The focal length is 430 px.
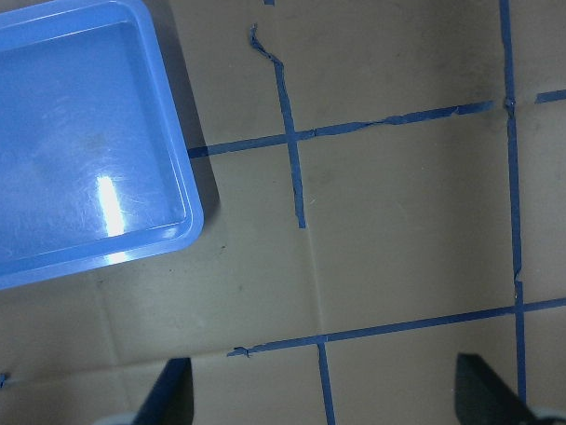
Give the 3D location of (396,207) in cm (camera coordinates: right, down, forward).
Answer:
(12.6, -0.6, 48.2)

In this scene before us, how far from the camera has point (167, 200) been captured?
482 millimetres

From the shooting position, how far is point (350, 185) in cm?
47.6

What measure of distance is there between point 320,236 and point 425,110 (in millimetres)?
177

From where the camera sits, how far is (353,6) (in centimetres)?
43.6

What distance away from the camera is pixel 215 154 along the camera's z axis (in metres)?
0.47

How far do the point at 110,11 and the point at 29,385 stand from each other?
0.44m

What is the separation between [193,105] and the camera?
1.505ft

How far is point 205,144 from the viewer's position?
18.40 inches

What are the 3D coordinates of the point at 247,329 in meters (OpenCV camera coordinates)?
(-0.042, 0.138, 0.515)

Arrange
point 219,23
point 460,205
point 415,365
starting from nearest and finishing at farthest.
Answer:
1. point 219,23
2. point 460,205
3. point 415,365

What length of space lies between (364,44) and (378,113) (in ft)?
0.23

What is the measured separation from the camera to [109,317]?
20.15 inches

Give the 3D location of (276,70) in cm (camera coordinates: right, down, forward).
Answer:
(-0.7, -14.8, 45.0)

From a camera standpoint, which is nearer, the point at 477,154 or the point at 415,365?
the point at 477,154

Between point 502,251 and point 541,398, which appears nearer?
point 502,251

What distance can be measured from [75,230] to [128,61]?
195 millimetres

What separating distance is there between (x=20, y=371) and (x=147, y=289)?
19.3 cm

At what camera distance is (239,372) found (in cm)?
52.8

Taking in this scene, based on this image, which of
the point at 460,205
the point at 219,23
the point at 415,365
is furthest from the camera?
the point at 415,365

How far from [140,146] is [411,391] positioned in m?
0.43

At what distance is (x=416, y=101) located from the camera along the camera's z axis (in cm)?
45.7

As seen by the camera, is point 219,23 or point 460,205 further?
point 460,205
